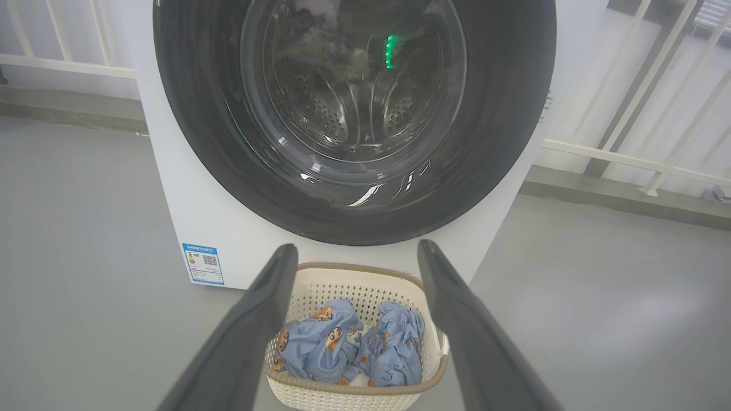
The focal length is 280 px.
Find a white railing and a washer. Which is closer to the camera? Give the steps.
White railing: pixel (72, 64), depth ≈ 115.7 cm
Washer: pixel (349, 115), depth ≈ 46.0 cm
Comparison: 46.0 < 115.7
Closer: washer
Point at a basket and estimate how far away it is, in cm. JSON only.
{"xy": [326, 281], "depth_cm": 57.2}
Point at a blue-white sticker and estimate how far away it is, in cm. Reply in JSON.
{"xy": [201, 256], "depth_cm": 56.0}
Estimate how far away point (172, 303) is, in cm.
58.5
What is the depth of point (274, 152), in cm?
44.1
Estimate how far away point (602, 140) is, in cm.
138.5
